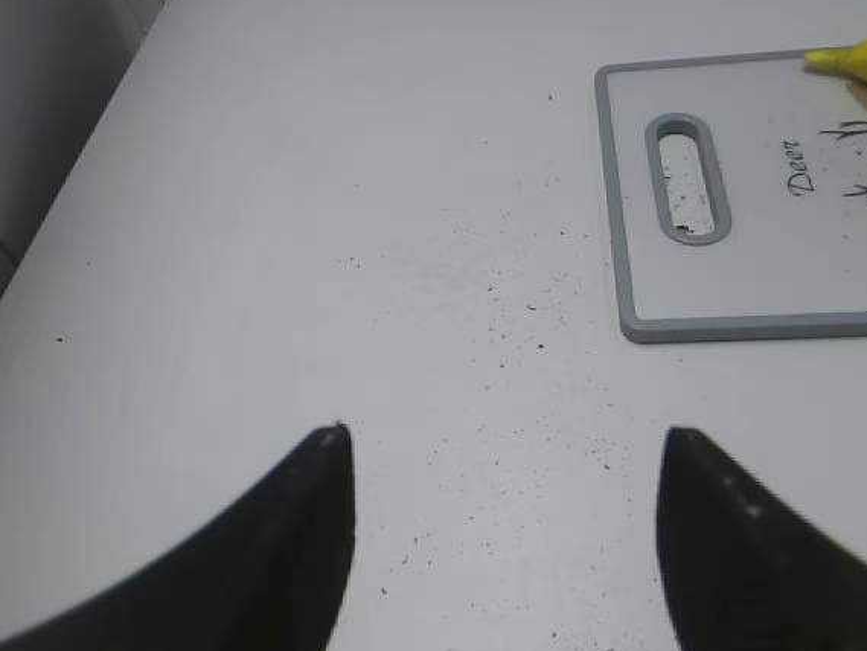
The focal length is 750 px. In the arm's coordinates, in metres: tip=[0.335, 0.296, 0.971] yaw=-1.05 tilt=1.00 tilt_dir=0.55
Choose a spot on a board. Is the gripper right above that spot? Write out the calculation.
Board: at (633, 214)
Going straight down, the gripper lands: below the image
Offset right in the image: about 0.068 m
Offset up in the image: about 0.248 m
Image right, in the arm's axes = (cos(yaw), sin(yaw)) = (cos(-1.05), sin(-1.05)) = (0.498, -0.867)
Image up, in the arm's axes = (-sin(yaw), cos(yaw)) = (0.867, 0.498)
Move = offset right * image right + offset up * image up = 0.068 * (0.498, -0.867) + 0.248 * (0.867, 0.498) = (0.249, 0.065) m
Target = tip + move = (0.335, 0.296) + (0.249, 0.065) = (0.584, 0.361) m
Length of the move = sqrt(0.249^2 + 0.065^2) = 0.257 m
Lined up (within 0.02 m)? 0.257 >= 0.02, so no
